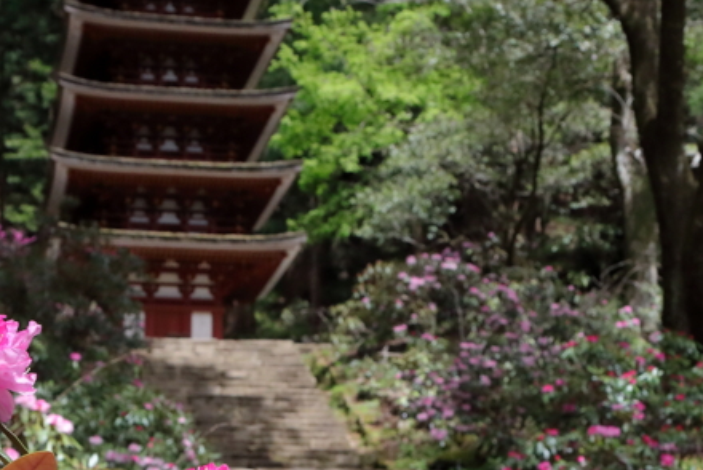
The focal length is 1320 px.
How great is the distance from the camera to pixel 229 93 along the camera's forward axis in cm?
2028

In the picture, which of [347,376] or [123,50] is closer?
[347,376]

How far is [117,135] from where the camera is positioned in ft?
70.0

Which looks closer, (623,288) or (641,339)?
(641,339)

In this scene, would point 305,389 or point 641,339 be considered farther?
point 305,389

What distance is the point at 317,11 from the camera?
80.2ft

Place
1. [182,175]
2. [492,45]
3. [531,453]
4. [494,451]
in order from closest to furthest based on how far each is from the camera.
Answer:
[531,453] → [494,451] → [492,45] → [182,175]

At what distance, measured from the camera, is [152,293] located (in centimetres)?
2176

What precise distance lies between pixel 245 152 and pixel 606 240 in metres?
6.25

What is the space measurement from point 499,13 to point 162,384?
20.9 feet

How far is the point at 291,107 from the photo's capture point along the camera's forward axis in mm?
23167

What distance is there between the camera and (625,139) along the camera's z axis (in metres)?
18.8

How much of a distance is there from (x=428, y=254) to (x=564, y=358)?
21.0 feet

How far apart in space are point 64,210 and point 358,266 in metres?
7.62

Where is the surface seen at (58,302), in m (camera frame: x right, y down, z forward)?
(-2.97, 0.70, 13.52)

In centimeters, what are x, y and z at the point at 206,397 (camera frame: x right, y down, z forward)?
(-185, 209, 1696)

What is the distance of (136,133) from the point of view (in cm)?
2132

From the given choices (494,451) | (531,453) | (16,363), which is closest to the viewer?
(16,363)

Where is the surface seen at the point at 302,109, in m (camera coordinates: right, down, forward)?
(-0.83, -2.15, 22.98)

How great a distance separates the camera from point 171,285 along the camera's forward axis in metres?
21.9

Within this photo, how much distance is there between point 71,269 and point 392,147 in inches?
308

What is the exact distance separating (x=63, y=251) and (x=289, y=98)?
641 cm

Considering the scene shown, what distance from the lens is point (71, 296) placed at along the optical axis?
541 inches
